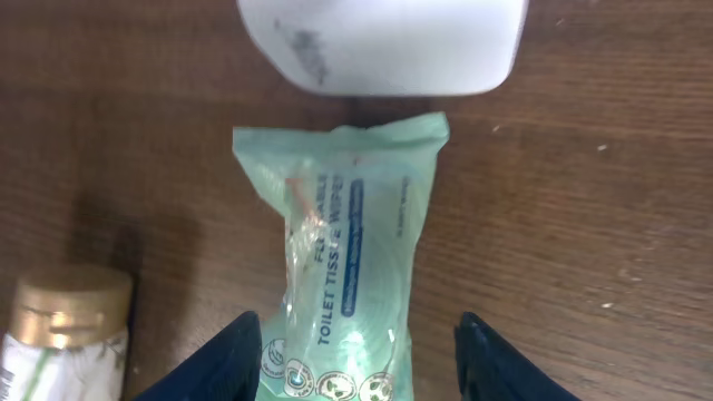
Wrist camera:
Reaching the green wipes packet means the fingers travel 3 millimetres left, 26 millimetres up and 44 millimetres forward.
